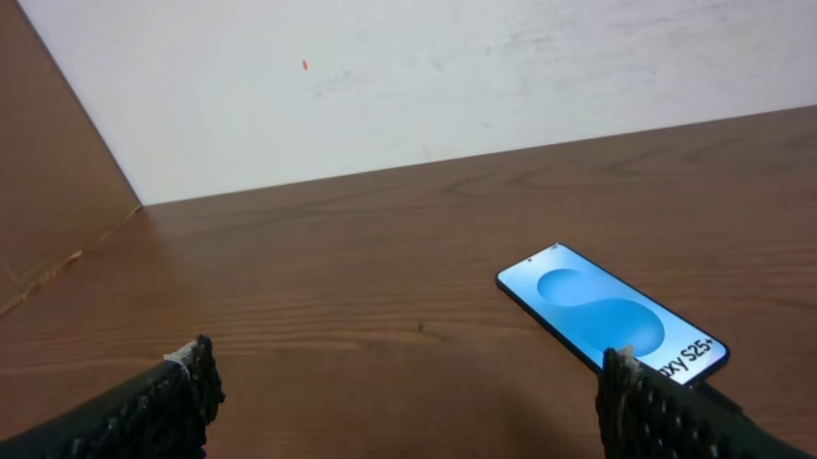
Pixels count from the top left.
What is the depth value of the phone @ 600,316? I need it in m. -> 0.296 m
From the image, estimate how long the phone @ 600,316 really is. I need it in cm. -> 15.4 cm
